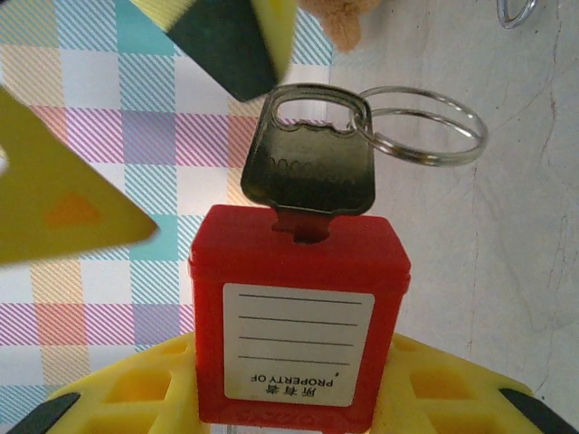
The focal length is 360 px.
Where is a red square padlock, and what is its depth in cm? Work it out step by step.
Position in the image: (296, 318)
Edge pixels: (195, 313), (393, 327)
Apparent size = √((393 − 195)² + (327 − 313)²) = 198 px
True size ≈ 3.5 cm
Depth = focal length × true size / apparent size = 360 × 3.5 / 198 = 6.4 cm
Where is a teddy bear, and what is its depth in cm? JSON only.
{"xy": [336, 15], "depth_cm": 31.2}
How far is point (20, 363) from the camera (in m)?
0.675
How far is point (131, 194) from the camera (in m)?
0.617
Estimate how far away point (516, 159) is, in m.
0.166
